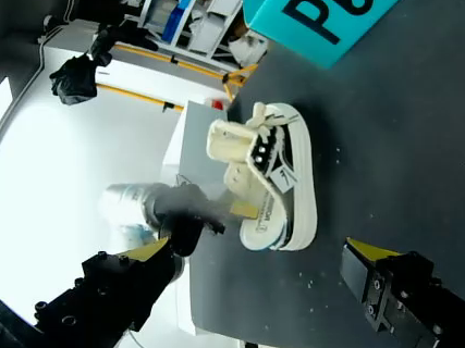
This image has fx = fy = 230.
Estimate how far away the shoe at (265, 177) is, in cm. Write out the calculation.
Real size ≈ 13.7 cm
Edges: (224, 181), (312, 173)
Apparent size = sqrt((312 - 224)^2 + (181 - 173)^2) = 88 px
Distance = focal length * real size / apparent size = 230 * 13.7 / 88 = 35.8 cm
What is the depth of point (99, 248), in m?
1.289
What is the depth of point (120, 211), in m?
0.401
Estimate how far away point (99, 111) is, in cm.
179.9
